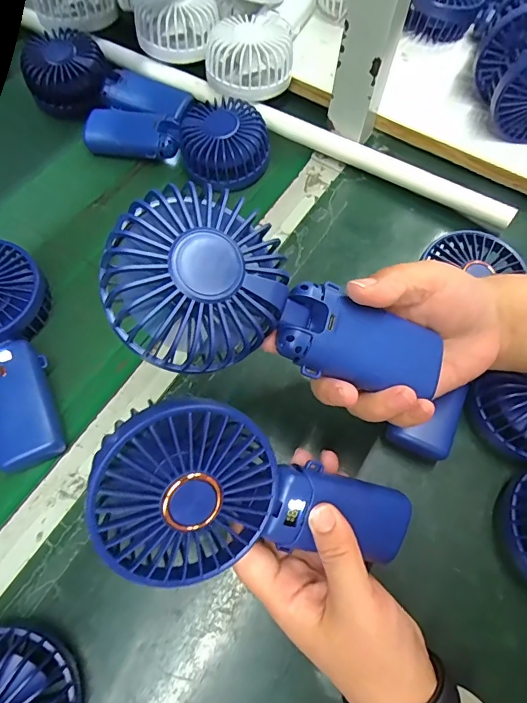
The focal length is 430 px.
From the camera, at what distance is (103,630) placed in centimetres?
27.1

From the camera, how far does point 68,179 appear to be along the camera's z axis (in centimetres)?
43.8

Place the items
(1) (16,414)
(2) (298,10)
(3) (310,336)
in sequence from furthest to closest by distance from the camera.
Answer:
1. (2) (298,10)
2. (1) (16,414)
3. (3) (310,336)

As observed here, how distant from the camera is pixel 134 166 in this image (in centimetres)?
44.1

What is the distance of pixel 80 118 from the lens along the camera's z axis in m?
0.462

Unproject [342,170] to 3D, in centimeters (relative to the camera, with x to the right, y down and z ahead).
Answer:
(7.9, -18.0, 42.6)

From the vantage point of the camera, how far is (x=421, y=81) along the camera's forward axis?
465 mm

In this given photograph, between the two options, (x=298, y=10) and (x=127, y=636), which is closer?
(x=127, y=636)

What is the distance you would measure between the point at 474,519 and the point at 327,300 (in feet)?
0.685

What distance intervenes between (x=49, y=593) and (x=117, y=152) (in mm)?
389

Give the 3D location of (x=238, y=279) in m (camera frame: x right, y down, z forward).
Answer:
(-0.011, -0.032, 0.192)

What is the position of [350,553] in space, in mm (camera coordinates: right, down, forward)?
(44, 102, 216)

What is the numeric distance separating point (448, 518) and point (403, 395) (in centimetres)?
14.2

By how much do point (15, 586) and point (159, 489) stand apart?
167mm

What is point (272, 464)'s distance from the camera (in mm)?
213

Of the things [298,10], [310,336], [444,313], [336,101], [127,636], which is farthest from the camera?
[298,10]

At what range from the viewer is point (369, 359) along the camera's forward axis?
0.226 m

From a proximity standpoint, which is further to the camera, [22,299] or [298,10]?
[298,10]

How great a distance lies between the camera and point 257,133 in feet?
1.319

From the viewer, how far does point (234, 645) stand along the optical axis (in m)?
0.269

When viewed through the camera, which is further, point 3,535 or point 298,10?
point 298,10

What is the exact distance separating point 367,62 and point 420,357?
0.883 feet

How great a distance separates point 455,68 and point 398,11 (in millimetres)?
205
